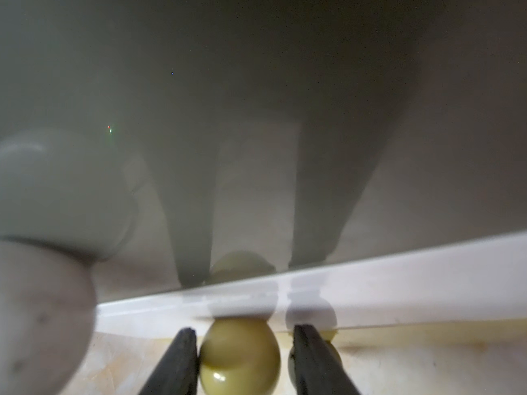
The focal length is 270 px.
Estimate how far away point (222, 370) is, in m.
0.09
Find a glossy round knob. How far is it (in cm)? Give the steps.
Position in the image: (239, 367)
Endpoints: (200, 365), (280, 365)
Size in pixels = 280 − 200 = 80 px
Physical size ≈ 2.6 cm
Depth = focal length × physical size / size in pixels = 270 × 2.6 / 80 = 8.8 cm
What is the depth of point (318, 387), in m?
0.07
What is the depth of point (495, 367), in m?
0.13
